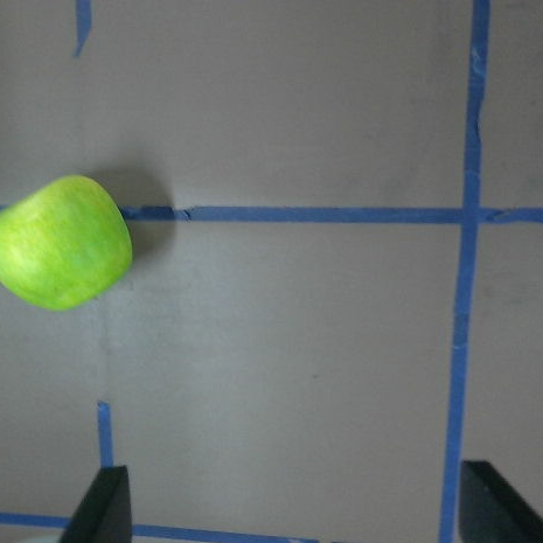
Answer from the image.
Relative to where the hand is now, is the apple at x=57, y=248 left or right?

The apple at x=57, y=248? left.

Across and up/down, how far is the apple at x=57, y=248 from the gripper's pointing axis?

Shift 4.6 inches left and 2.4 inches up.

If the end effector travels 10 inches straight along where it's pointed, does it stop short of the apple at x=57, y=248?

No

